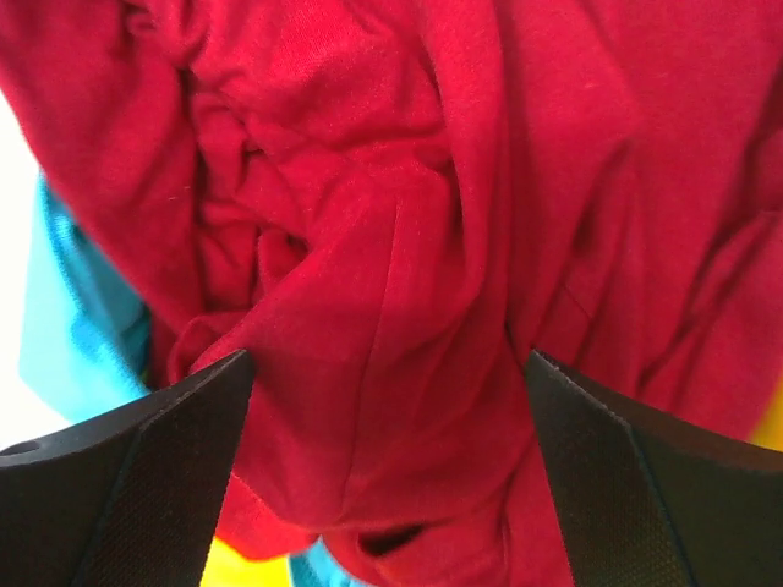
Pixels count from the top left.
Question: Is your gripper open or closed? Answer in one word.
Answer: Open

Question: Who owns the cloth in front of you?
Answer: I can't tell from a photo.

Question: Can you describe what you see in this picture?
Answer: A crumpled piece of red fabric fills most of the view between my dark gripper fingers, with bits of blue and yellow beneath it on a white background.

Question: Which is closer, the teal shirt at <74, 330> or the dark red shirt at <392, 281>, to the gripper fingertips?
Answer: My pick is the dark red shirt.

